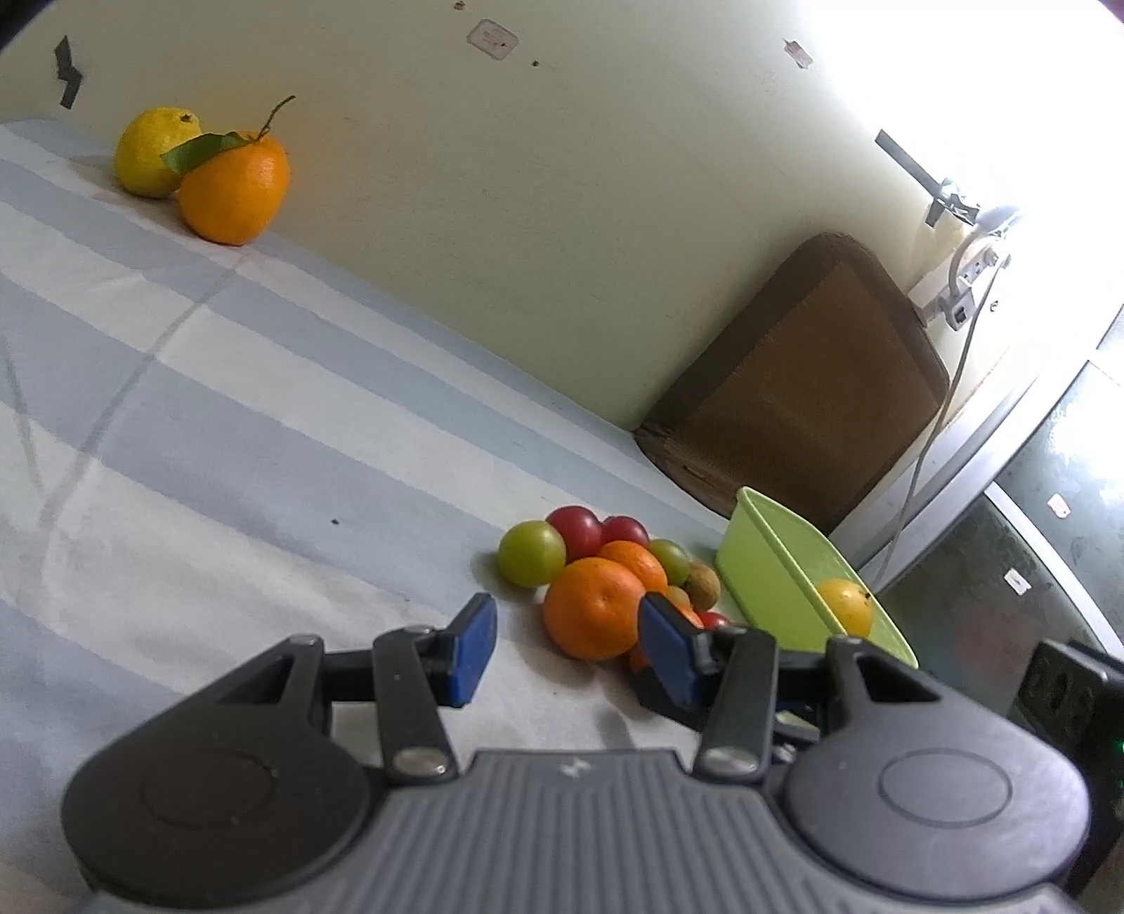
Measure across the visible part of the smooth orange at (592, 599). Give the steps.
Actual size: about 3.9 cm
Edge pixels: (583, 659), (600, 558)
Size in pixels = sqrt((600 - 583)^2 + (659 - 558)^2) = 102 px
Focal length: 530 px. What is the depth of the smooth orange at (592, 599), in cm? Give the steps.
Distance from the camera = focal length * actual size / size in pixels = 530 * 3.9 / 102 = 20.3 cm
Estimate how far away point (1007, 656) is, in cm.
47.1
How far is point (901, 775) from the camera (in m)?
0.049
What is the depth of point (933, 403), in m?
0.570
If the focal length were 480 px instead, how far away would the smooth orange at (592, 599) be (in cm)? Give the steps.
Distance from the camera = focal length * actual size / size in pixels = 480 * 3.9 / 102 = 18.4 cm
